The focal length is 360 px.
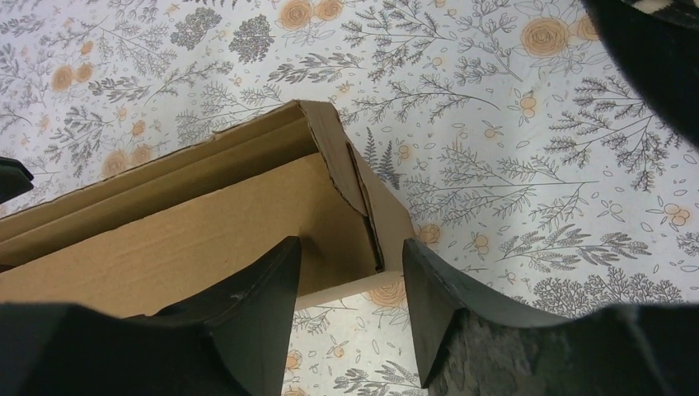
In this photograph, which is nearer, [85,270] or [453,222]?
[85,270]

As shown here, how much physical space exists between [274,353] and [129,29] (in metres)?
0.548

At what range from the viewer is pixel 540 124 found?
310 millimetres

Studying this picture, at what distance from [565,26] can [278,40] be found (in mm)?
293

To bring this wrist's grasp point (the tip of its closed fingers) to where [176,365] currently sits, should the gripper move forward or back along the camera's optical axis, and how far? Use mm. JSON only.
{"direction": "back", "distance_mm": 97}

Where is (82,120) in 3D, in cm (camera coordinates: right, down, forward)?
(-36.1, -11.0, 47.1)

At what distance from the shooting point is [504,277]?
0.971ft

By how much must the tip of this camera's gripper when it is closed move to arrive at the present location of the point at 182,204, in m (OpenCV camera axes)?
(-0.083, -0.017, 0.025)

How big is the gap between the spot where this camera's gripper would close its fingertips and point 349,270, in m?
0.010

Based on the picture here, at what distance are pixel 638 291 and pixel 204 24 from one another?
20.77 inches

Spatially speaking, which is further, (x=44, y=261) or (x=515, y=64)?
(x=515, y=64)

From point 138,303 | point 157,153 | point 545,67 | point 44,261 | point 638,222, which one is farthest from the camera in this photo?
point 157,153

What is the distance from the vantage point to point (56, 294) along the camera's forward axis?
18.9 cm

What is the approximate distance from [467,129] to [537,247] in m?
0.120

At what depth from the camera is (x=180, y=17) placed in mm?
457

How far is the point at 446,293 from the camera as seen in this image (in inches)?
3.40

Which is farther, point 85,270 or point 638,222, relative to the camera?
point 638,222

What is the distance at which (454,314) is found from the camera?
74 mm

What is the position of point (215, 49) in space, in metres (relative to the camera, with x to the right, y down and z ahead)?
(-0.167, -0.185, 0.430)

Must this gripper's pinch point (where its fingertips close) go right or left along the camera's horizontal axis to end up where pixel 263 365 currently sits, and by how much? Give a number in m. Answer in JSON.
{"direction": "left", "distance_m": 0.022}

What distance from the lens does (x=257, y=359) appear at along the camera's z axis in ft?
0.278

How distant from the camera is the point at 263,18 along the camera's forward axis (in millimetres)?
418

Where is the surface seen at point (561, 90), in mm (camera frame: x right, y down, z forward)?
(184, -98, 311)

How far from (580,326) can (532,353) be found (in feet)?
0.036

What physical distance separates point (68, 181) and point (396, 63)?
1.441 feet

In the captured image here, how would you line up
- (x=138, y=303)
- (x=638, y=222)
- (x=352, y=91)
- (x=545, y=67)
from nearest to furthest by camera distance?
(x=138, y=303), (x=638, y=222), (x=545, y=67), (x=352, y=91)

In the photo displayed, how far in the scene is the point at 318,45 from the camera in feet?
1.279
